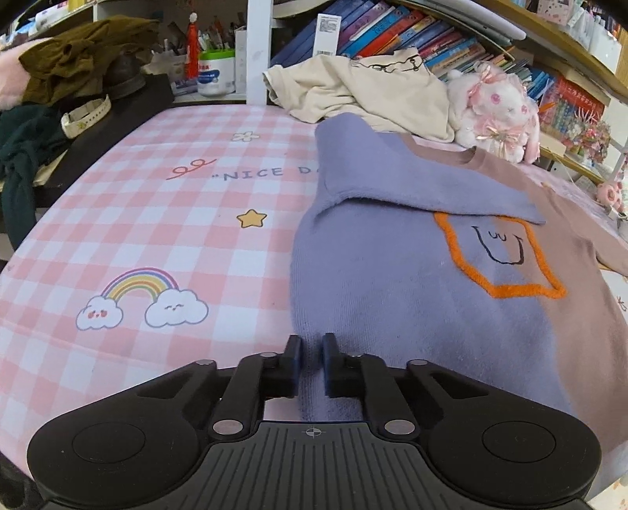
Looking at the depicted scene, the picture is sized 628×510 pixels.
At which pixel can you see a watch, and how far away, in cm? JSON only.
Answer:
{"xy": [84, 116], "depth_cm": 31.5}

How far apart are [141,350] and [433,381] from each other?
0.16 m

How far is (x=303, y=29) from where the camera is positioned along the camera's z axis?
426 mm

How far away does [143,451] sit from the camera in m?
0.05

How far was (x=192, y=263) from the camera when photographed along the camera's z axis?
0.21 m

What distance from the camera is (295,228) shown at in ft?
0.80

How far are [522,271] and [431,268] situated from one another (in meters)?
0.10

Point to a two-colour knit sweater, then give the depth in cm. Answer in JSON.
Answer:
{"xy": [392, 294], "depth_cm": 18.8}

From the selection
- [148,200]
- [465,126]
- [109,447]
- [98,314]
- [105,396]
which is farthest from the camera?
[465,126]

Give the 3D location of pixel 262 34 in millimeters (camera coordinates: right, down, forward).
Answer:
(-89, -404, 375)

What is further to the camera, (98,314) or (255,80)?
(255,80)

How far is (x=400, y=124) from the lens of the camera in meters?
0.43

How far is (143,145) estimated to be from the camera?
1.128 feet

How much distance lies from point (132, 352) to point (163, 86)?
0.54 m

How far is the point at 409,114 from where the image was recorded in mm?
432

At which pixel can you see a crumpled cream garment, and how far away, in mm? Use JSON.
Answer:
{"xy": [353, 90], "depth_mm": 417}

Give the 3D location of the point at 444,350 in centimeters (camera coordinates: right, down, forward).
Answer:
(7.7, 4.8, 15.8)

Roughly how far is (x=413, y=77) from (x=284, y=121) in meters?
0.26

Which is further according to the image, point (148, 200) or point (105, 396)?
point (148, 200)

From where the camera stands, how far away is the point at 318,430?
0.197 feet
